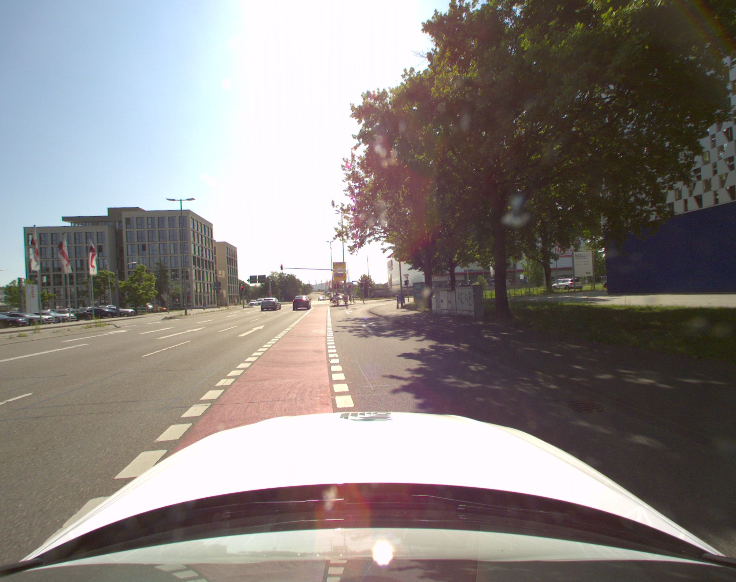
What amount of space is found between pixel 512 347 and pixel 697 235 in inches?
763

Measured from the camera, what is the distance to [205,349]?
30.1ft

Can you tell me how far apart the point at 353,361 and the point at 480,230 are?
8761 mm

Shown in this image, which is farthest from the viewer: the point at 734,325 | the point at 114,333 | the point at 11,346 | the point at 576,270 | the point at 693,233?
the point at 576,270

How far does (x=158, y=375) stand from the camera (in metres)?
6.08

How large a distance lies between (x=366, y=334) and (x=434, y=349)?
401 centimetres

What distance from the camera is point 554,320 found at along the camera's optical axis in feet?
38.1

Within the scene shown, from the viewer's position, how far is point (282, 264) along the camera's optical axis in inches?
1804

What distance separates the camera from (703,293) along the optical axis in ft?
59.8

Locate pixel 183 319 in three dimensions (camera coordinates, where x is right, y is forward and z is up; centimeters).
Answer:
(-1433, 2379, -220)

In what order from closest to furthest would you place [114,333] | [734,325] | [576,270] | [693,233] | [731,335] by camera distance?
1. [731,335]
2. [734,325]
3. [114,333]
4. [693,233]
5. [576,270]

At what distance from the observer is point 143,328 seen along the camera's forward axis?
16.9 meters

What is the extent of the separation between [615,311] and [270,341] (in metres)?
13.6

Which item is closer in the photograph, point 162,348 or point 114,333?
point 162,348

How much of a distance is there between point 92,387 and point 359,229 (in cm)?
2417

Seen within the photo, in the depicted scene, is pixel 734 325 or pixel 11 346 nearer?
pixel 734 325

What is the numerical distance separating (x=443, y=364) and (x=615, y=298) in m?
18.8

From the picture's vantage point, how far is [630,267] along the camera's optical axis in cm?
2268

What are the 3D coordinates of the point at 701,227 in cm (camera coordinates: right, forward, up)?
(1908, 1840, 358)

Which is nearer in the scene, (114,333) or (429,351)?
(429,351)

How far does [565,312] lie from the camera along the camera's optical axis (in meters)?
14.0

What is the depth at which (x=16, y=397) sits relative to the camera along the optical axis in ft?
15.8

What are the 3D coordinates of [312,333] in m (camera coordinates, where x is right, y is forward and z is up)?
(-2.32, 12.84, -1.72)
